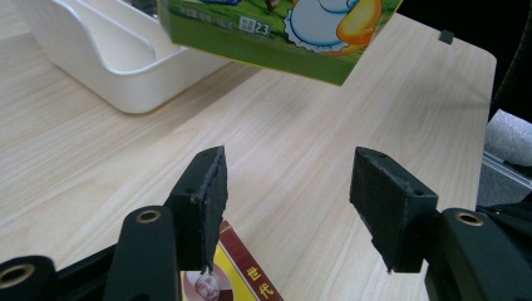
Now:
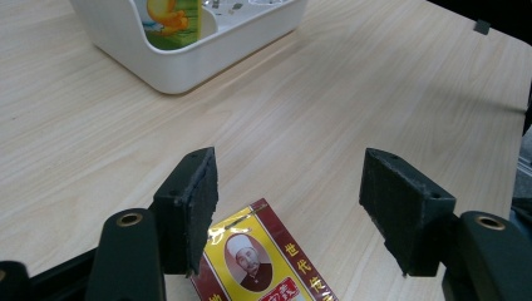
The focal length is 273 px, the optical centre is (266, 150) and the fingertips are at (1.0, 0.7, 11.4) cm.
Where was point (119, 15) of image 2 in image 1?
[74, 36]
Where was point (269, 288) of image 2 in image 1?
out of view
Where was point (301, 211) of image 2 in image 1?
[268, 229]
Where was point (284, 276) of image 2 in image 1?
out of view
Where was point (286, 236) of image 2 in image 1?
[249, 259]
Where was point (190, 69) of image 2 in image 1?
[153, 88]
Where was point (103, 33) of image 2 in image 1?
[62, 52]
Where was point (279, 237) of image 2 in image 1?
[241, 261]
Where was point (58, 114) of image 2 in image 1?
[12, 139]
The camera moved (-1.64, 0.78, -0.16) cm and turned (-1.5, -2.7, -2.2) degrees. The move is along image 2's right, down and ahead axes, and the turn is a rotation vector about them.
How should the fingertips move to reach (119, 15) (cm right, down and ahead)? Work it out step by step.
In image 1: (74, 36)
Lens distortion: small
Corrected for the turn = (74, 36) rotated by (1.5, 2.7, 2.2) degrees = (95, 24)
Disparity in x = 95 - 119 = -24 px
Pixels from centre = 95 - 266 = -171 px
Depth = (focal length * move right - pixels from centre * move ahead) / disparity = (273 * (-1.64) - (-171) * (-0.16)) / (-24) = (-447.72 - 27.36) / (-24) = -475.08 / (-24) = 19.8 cm
Right of the camera = (x - centre x) * depth / focal length = (119 - 266) * 19.8 / 273 = -10.7 cm
Down from the camera = (y - centre y) * depth / focal length = (15 - 150) * 19.8 / 273 = -9.8 cm
From the fingertips = (right, down, depth) - fingertips = (-10.7, -9.8, 19.8) - (1.0, 0.7, 11.4) = (-11.7, -10.5, 8.4) cm
If I closed now, would that point be between the fingertips? no
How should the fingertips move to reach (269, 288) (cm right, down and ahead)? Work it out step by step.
In image 1: out of view, so can't triangulate
Depth ~ 14.0 cm
Right of the camera = (x - centre x) * depth / focal length = (269 - 266) * 14.0 / 273 = 0.2 cm
Down from the camera = (y - centre y) * depth / focal length = (288 - 150) * 14.0 / 273 = 7.1 cm
From the fingertips = (right, down, depth) - fingertips = (0.2, 7.1, 14.0) - (1.0, 0.7, 11.4) = (-0.8, 6.4, 2.6) cm
If I closed now, would that point be between the fingertips? no
